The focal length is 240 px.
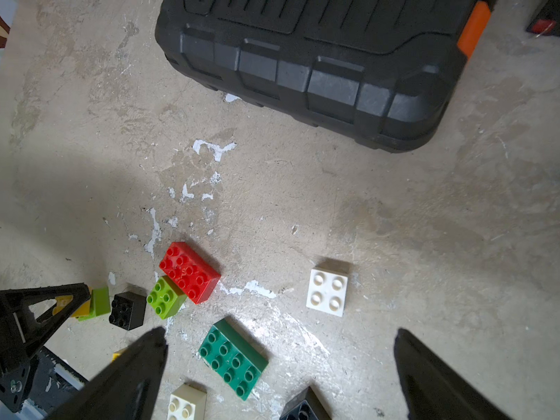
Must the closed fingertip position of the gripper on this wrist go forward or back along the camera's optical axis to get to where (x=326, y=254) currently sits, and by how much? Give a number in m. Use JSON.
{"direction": "forward", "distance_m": 0.134}

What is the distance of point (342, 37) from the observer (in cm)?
16.7

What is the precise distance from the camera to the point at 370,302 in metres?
0.214

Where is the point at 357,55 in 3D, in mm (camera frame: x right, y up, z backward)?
(52, 98, -162)

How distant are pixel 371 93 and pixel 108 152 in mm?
357

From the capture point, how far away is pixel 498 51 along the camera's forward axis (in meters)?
0.206

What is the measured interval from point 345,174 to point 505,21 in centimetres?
17.8

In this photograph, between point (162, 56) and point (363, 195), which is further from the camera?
point (162, 56)

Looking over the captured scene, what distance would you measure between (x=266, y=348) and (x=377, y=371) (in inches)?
4.04

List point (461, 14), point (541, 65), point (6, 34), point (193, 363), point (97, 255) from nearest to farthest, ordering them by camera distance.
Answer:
point (461, 14)
point (541, 65)
point (193, 363)
point (97, 255)
point (6, 34)

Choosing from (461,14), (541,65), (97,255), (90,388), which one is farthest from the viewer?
(97,255)

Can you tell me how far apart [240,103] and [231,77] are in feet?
0.209

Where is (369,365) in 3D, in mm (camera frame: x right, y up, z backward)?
(78, -127, -209)

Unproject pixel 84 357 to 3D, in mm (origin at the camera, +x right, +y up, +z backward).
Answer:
(-261, -183, -308)

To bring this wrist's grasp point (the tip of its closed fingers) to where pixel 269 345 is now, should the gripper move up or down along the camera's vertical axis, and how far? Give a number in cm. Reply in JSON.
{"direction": "down", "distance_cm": 7.7}

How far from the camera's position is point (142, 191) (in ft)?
1.012

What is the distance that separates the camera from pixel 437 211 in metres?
0.206

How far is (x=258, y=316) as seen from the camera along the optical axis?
0.799 ft

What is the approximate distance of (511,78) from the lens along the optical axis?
201mm

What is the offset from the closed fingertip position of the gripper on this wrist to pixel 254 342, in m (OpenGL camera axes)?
(-0.025, -0.076, -0.146)

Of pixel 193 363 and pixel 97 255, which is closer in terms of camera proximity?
pixel 193 363

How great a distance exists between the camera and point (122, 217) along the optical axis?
314 millimetres

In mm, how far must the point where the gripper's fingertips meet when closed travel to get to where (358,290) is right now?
144

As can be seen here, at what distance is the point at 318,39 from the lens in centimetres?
17.2

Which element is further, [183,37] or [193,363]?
[193,363]

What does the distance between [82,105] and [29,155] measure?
137mm

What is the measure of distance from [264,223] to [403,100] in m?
0.159
